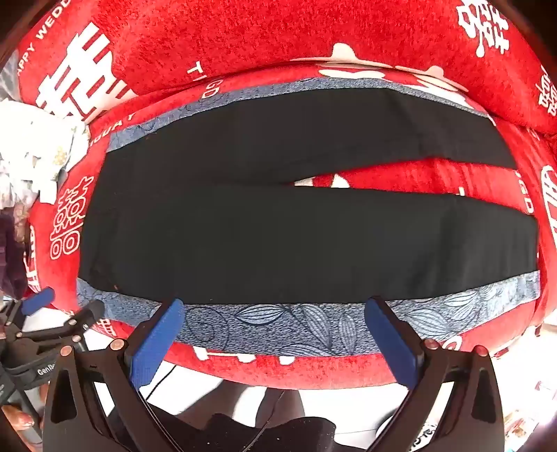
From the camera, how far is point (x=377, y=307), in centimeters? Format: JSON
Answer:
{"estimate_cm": 9.6}
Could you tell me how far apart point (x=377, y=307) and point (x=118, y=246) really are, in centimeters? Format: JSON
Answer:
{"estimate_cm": 32.4}
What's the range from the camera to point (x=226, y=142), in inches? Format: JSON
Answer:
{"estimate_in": 10.3}
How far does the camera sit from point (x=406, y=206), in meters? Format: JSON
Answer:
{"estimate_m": 0.195}
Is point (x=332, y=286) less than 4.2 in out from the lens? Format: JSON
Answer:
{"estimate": false}
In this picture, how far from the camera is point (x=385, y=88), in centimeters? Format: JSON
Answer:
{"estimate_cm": 23.7}
